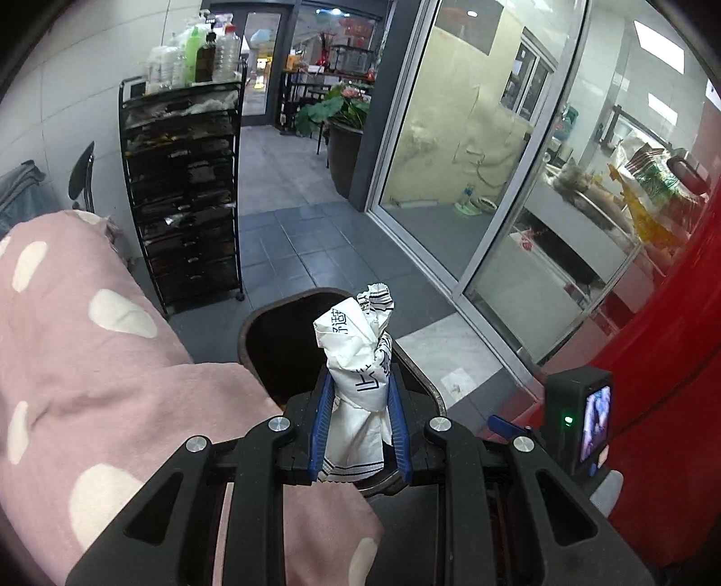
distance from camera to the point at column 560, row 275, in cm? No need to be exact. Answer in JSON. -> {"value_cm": 84}
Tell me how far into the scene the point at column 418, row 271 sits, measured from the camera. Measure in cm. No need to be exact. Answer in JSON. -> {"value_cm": 139}
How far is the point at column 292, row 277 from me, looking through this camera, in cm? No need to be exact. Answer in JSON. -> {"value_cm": 118}
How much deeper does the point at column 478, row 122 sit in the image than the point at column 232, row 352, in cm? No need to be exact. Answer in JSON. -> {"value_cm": 59}
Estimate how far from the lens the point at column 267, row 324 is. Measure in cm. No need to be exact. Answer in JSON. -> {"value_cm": 40}
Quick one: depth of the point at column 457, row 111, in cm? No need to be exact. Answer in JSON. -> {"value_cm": 133}
